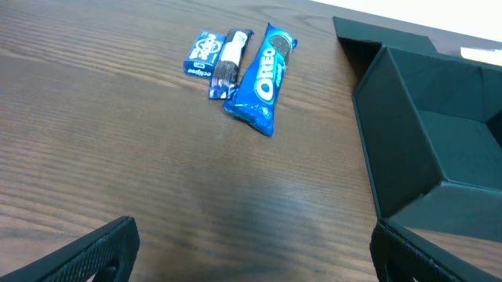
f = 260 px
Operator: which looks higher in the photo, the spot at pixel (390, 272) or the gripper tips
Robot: The gripper tips.
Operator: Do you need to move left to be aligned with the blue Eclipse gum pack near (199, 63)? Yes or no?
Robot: Yes.
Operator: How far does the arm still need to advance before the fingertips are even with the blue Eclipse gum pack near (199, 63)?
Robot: 0.247 m.
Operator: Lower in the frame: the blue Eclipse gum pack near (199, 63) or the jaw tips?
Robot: The jaw tips.
